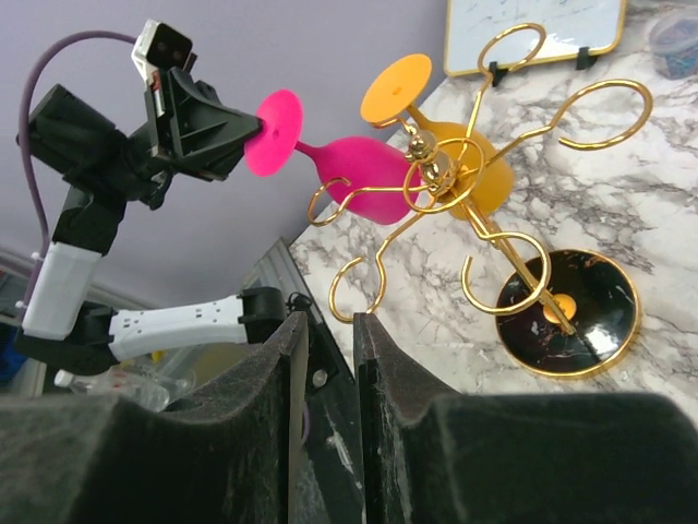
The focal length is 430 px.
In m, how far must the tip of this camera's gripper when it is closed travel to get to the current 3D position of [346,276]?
0.625

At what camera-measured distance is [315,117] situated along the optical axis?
834mm

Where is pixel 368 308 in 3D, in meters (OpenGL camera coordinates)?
(0.028, -0.073, -0.707)

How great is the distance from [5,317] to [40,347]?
6.999 feet

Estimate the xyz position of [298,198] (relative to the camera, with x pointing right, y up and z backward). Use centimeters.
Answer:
(-11.3, 14.1, -92.5)

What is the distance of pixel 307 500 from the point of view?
24.21 inches

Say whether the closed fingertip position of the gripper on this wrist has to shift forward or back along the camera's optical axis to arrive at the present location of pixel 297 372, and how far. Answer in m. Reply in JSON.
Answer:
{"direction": "back", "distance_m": 0.037}

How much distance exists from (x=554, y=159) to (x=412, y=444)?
647mm

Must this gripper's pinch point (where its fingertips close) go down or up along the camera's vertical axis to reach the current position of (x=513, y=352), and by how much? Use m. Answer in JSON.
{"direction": "down", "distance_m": 0.085}

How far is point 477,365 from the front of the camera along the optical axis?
1.788 feet

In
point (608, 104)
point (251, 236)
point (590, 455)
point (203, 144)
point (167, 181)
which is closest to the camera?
point (590, 455)

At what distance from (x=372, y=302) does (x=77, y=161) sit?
45.1 cm

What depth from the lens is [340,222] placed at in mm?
856

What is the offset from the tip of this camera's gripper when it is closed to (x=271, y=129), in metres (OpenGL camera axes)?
(-0.060, 0.131, -0.211)

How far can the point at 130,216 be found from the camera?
80.7cm

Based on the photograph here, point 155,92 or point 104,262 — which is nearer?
point 155,92

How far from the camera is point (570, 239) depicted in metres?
0.538

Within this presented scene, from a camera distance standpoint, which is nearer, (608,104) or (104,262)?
(608,104)

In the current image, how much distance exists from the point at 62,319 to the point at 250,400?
22.57 inches

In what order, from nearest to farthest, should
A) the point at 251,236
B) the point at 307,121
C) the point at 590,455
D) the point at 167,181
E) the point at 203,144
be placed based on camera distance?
1. the point at 590,455
2. the point at 203,144
3. the point at 167,181
4. the point at 307,121
5. the point at 251,236

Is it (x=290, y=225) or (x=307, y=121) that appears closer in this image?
(x=307, y=121)

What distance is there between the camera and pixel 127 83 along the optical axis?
0.681 metres

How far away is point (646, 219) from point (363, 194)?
339 millimetres

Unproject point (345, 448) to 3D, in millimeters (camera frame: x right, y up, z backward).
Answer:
(-8, -264, -614)

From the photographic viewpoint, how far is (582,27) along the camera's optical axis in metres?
0.616

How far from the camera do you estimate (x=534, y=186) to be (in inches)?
23.89

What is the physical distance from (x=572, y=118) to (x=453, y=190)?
424 mm
